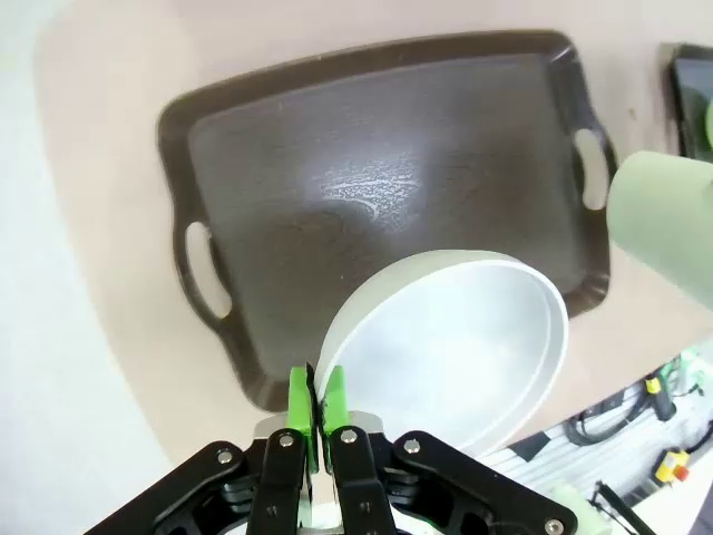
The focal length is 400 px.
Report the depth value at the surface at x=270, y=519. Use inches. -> 3.1in.
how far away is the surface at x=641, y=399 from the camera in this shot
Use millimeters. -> 652mm.
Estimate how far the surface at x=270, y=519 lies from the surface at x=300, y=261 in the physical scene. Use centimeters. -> 27.9cm.
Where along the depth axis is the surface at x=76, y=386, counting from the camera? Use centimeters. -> 35.9cm.
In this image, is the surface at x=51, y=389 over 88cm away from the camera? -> No.
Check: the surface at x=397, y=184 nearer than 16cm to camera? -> No.
